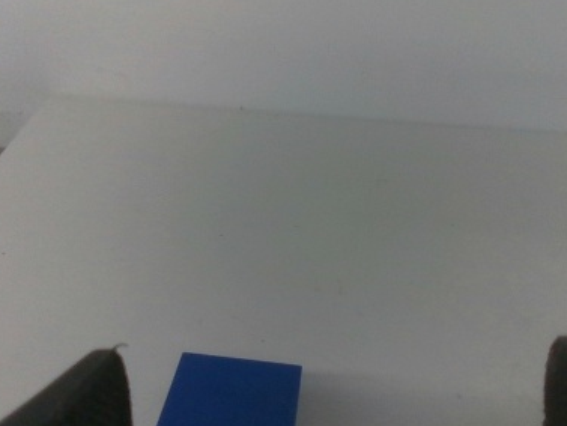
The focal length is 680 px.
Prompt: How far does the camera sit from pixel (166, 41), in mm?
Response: 599 mm

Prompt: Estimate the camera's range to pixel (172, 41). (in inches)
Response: 23.6 in

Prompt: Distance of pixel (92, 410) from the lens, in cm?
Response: 10.1 cm

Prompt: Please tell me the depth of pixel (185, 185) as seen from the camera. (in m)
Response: 0.505 m

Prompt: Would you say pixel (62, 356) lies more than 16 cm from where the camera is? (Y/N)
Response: Y

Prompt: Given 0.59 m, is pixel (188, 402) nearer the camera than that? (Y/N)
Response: Y

